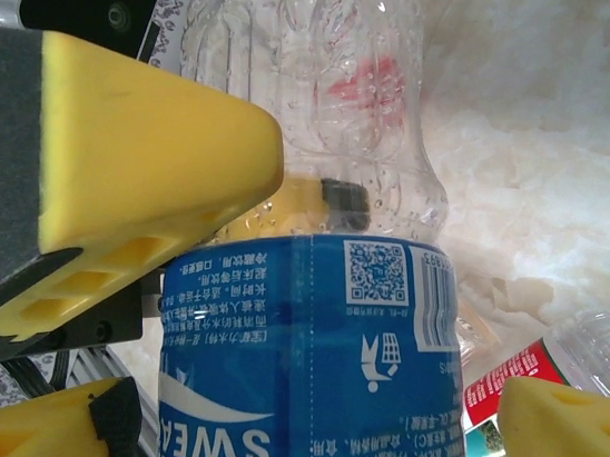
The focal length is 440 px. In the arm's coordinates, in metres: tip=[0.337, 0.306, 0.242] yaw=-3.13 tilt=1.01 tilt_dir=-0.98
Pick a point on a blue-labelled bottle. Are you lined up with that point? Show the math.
Blue-labelled bottle: pixel (305, 384)
Spot straight below the gripper: (319, 398)
Error right in the picture ≈ 0.014 m, after correcting for the viewing angle (in raw pixels, the point is left of the landing spot)
Error up in the picture ≈ 0.003 m
Picture right, in the arm's axes = (cos(yaw), sin(yaw)) = (cos(-3.13), sin(-3.13)) = (-1.000, -0.012)
Picture up, in the arm's axes = (-sin(yaw), cos(yaw)) = (0.012, -1.000)
Move = error right × picture right + error up × picture up = 0.014 × (-1.000, -0.012) + 0.003 × (0.012, -1.000) = (-0.014, -0.003) m
New position = tip + move = (0.337, 0.306) + (-0.014, -0.003) = (0.323, 0.303) m
Length of the move = √((-0.014)² + (-0.003)²) = 0.014 m
Lined up (within 0.02 m)? 0.014 < 0.02, so yes
